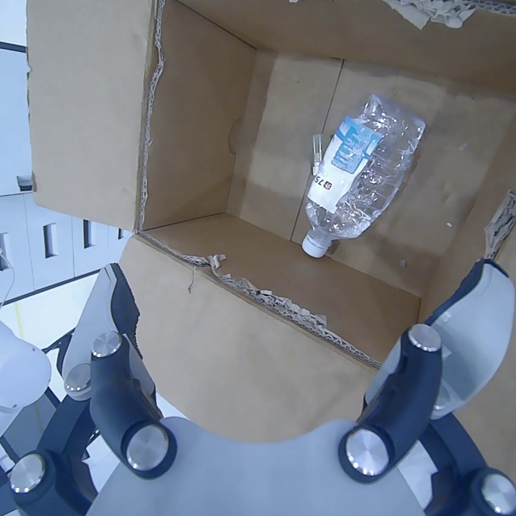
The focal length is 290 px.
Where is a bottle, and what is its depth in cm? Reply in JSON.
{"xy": [367, 157], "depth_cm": 28.8}
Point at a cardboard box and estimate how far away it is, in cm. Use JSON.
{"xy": [179, 102], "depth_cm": 29.8}
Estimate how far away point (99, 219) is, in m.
0.327
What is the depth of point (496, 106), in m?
0.258
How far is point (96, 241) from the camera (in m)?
1.051
